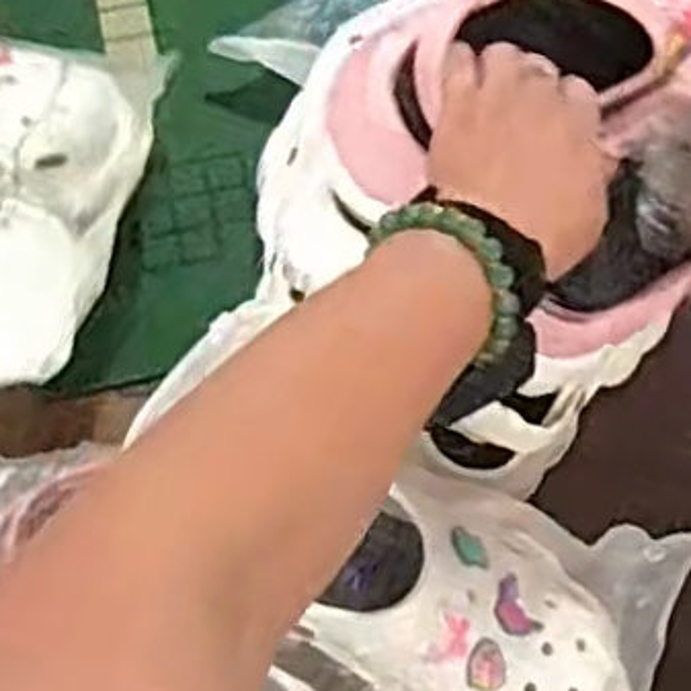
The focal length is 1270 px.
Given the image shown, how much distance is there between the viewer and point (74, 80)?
79.9 cm

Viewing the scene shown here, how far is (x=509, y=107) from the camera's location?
57.5 centimetres

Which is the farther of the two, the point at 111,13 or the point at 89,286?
the point at 111,13

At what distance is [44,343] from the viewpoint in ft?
2.428

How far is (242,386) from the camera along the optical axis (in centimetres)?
39.7

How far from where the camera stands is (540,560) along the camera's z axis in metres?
0.671

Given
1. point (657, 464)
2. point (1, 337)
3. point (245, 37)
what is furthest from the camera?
point (245, 37)

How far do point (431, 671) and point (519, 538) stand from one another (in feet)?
0.317

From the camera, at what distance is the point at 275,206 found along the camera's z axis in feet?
2.849

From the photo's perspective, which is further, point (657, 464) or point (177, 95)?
point (177, 95)

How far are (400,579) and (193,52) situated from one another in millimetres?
508

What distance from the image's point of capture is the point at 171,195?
0.929 meters

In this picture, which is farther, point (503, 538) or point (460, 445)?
point (460, 445)

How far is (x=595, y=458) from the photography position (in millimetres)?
830

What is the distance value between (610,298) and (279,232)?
303mm

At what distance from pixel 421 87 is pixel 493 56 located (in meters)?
0.037

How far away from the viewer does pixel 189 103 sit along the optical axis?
0.934 m

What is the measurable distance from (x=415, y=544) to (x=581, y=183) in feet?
0.628

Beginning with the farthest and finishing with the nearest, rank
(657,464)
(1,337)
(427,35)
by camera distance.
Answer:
(657,464), (1,337), (427,35)

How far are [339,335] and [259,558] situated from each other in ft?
0.293

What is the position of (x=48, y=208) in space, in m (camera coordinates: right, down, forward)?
(-0.178, -0.082, 0.761)

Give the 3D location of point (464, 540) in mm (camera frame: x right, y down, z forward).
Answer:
(59, 97, 634)

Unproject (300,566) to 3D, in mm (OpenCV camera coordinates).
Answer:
(-14, 68, 391)
